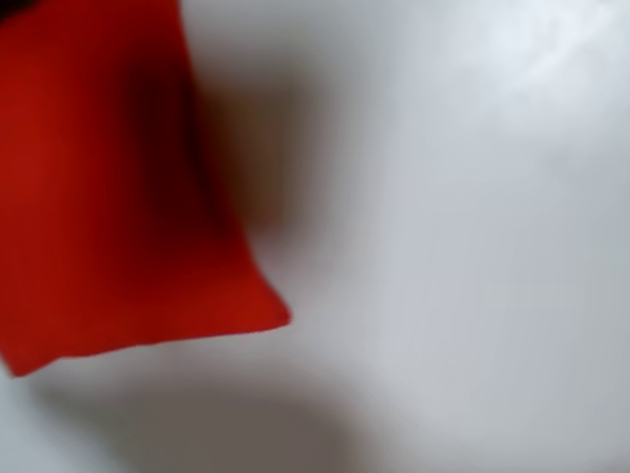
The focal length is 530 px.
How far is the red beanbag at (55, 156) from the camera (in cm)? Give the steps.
Real size: about 8.1 cm
Opposite edges: (10, 18), (119, 347)
Size in the image = sqrt((119 - 10)^2 + (347 - 18)^2) = 347 px
Distance = focal length * real size / size in the image = 530 * 8.1 / 347 = 12.4 cm
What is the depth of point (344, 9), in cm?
10.5
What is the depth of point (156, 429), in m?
0.154
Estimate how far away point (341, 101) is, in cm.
11.2
